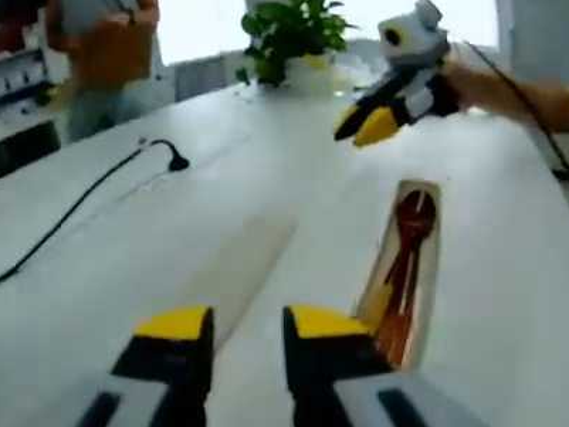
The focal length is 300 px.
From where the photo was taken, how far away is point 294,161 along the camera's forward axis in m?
0.457

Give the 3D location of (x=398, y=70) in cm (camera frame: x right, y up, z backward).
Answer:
(14.4, 16.9, -31.5)

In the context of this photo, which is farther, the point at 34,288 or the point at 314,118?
the point at 314,118

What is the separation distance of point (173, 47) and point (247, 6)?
1.387 metres

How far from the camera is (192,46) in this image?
3.173 metres

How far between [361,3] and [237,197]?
2.505m

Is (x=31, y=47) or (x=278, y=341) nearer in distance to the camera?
(x=278, y=341)

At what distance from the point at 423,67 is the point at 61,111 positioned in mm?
2896

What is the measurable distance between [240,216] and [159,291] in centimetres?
13.1

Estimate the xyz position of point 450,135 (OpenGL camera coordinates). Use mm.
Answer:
(329, 140, -501)

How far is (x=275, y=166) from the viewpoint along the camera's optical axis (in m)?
0.443

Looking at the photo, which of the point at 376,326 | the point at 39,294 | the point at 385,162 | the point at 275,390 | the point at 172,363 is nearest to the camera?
the point at 172,363

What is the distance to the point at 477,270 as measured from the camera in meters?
0.219

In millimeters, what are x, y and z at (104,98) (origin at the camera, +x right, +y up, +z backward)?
(-680, 425, -912)

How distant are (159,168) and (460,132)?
22.99 inches

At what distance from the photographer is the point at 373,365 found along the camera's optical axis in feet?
0.256

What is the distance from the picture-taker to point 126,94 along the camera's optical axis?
3.143 ft

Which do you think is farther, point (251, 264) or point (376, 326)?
point (251, 264)

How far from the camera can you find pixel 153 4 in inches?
35.56

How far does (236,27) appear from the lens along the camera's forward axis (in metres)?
2.755

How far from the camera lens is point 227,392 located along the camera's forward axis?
15.8 centimetres

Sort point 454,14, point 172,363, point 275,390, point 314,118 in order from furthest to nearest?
point 454,14 > point 314,118 > point 275,390 > point 172,363

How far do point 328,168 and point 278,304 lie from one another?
25.1cm
